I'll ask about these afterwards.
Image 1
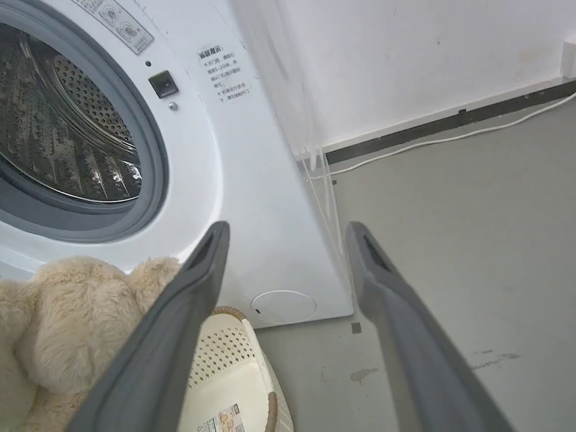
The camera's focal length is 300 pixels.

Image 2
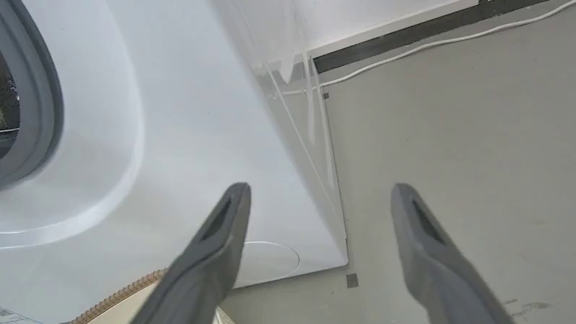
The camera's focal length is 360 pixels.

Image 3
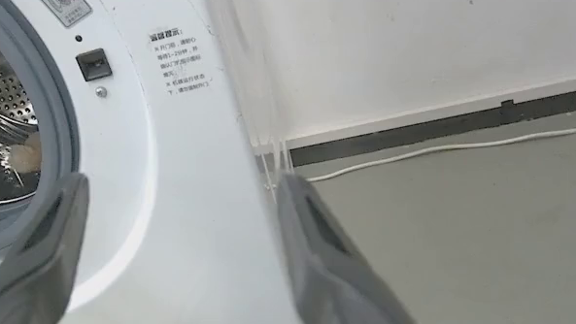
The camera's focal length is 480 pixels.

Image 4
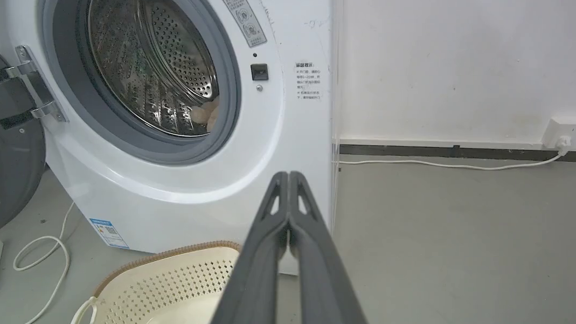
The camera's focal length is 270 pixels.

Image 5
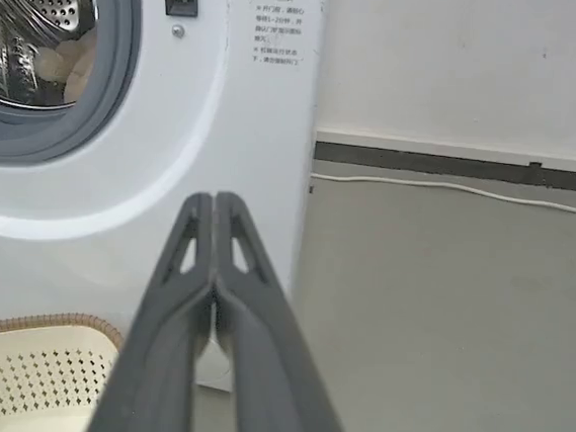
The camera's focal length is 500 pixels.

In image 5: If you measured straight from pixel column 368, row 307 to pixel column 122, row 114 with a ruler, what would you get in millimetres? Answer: 498
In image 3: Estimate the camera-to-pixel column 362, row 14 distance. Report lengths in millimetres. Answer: 859
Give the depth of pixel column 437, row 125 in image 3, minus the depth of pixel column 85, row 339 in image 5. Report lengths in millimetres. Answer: 454
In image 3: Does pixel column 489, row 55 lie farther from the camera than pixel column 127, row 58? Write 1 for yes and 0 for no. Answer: 1
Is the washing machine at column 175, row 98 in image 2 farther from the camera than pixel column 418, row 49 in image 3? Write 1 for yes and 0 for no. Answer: 0
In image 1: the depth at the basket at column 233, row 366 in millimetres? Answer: 551
